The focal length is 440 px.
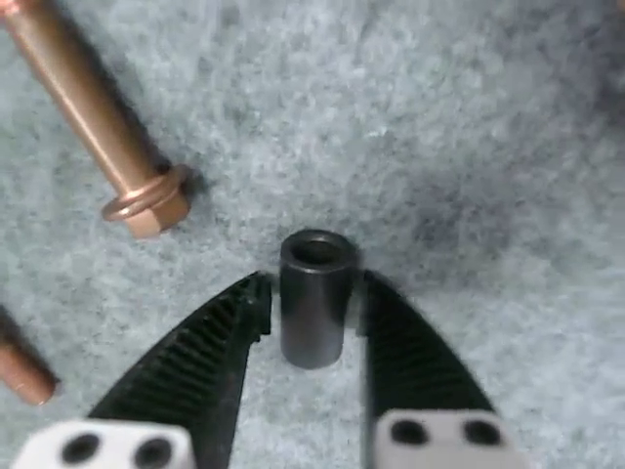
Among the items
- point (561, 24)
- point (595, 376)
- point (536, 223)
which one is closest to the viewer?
point (561, 24)

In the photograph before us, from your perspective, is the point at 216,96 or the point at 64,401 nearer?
the point at 216,96

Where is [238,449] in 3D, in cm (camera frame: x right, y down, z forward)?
(-2.5, 8.4, 16.9)

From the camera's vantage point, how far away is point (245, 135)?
0.326 feet

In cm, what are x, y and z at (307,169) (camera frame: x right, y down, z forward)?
(0.0, -1.4, 10.3)

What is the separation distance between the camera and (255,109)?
9.6 cm

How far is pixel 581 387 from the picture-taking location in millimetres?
143

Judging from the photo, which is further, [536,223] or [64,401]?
[64,401]

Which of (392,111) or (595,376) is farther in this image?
(595,376)

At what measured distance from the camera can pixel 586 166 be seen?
10.1 centimetres

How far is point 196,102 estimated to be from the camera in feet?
0.314

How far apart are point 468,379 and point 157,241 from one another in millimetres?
82

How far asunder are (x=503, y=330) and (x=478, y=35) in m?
0.083

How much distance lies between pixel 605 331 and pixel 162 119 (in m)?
0.135

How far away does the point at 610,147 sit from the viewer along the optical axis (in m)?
0.098

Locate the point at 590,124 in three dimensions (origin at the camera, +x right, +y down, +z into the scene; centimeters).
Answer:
(6.1, -2.3, 9.6)

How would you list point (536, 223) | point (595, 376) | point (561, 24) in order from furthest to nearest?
point (595, 376) → point (536, 223) → point (561, 24)

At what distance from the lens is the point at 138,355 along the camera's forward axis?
0.466ft

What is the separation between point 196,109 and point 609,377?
148 mm

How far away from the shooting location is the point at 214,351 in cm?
9.9

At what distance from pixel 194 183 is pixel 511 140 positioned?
73 mm

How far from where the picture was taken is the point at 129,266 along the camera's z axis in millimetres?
123
